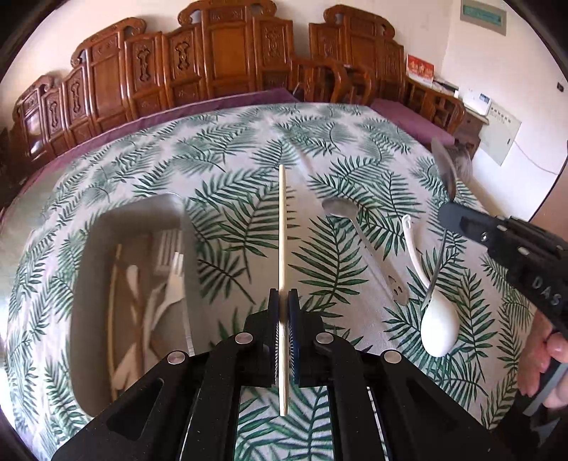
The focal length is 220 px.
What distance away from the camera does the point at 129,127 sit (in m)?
0.75

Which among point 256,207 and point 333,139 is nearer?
point 256,207

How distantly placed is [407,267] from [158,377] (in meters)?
0.24

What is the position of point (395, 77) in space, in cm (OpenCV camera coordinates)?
(74.6, -109.8, 100.6)

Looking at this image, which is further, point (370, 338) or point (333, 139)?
point (333, 139)

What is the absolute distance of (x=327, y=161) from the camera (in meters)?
0.34

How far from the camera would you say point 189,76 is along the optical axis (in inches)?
31.62

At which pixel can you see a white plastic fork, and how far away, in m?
[170, 287], 0.187 m

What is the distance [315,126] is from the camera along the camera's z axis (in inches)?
16.71

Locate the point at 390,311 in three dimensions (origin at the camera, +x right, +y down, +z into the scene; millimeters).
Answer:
(103, 68, 185)

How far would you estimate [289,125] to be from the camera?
42.2 centimetres

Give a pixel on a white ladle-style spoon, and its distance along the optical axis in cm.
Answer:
[438,329], 15.2 cm

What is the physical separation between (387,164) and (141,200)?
38.3 cm

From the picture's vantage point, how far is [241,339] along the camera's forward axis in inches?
3.09

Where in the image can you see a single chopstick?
[283, 248]

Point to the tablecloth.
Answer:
(220, 149)

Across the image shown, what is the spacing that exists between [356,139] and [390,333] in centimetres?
37.5

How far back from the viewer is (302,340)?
7.8cm

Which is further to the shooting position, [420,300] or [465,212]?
[420,300]

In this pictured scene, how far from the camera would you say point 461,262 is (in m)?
0.22

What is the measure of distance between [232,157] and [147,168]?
6.30 inches
